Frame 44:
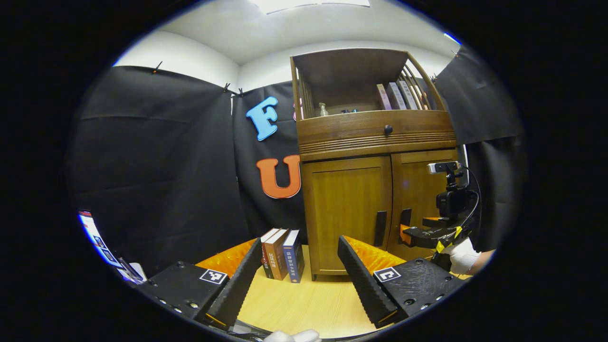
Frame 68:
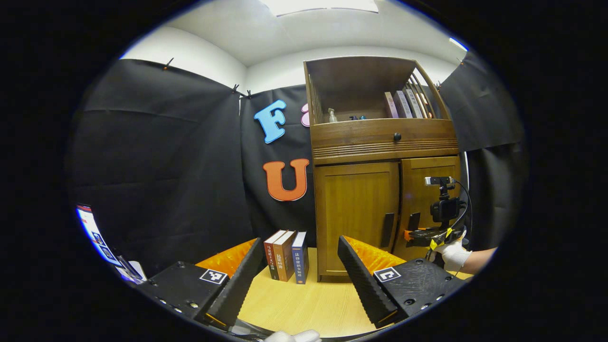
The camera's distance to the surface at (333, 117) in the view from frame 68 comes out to 78.3 cm.
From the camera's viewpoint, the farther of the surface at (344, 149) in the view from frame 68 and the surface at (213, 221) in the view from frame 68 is the surface at (213, 221) in the view from frame 68.
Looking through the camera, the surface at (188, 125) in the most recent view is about 62.1 cm away.
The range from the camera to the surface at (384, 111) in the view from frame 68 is 71.6 cm.
